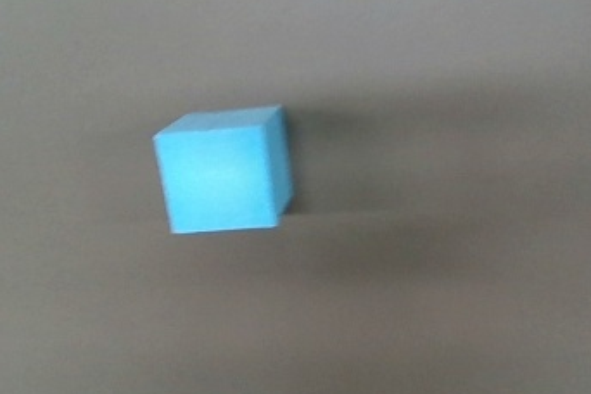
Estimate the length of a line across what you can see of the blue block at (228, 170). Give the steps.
True size ≈ 7.9 cm
Edge pixels: (162, 176), (289, 165)
Apparent size = sqrt((289 - 162)^2 + (176 - 165)^2) = 127 px
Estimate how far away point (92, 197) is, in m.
0.457
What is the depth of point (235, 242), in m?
0.459
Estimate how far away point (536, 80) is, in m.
0.408
